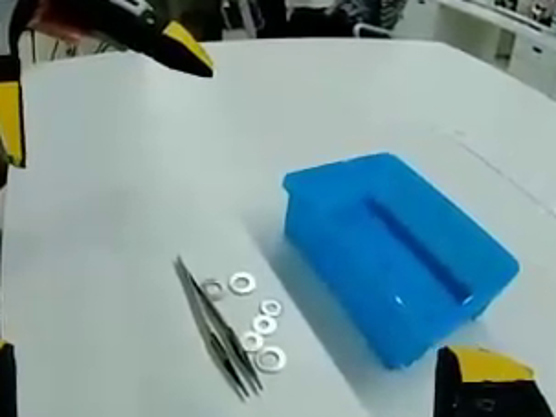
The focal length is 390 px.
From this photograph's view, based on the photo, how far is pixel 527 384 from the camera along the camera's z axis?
7.7cm

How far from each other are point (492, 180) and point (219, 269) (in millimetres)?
367

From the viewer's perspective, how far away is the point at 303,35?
215.7 centimetres

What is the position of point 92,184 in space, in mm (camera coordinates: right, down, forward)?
(-178, -21, 344)

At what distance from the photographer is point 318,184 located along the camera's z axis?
0.32 meters

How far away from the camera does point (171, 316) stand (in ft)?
0.81

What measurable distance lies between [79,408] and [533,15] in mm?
5887

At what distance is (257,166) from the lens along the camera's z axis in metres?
0.40

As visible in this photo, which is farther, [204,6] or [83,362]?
[204,6]

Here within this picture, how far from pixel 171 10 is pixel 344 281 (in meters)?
2.98

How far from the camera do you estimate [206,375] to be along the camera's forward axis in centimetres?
21.7

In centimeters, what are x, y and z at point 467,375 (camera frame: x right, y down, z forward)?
(5.1, 4.5, 8.8)

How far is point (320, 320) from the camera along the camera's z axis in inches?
10.34

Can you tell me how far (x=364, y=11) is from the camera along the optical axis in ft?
6.81

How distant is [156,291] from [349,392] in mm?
148

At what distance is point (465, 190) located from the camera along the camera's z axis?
0.42 metres

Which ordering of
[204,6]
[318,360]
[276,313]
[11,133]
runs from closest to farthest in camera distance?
[11,133]
[318,360]
[276,313]
[204,6]

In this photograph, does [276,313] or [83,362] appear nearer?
[83,362]

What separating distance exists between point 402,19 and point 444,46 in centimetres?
225.3

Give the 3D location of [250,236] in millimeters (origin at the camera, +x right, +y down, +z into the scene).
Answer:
(-23, 23, 321)

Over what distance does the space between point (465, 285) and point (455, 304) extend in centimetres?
1.9

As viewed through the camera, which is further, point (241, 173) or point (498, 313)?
point (241, 173)

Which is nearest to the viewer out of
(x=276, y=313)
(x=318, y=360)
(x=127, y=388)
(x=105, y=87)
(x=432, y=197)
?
(x=127, y=388)
